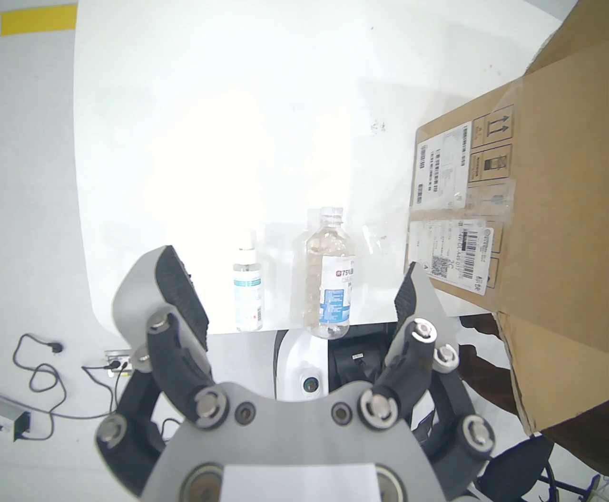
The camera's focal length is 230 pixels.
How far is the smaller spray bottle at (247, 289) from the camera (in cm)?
31.9
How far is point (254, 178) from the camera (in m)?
0.314
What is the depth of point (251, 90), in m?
0.293
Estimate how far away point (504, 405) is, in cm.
75.9
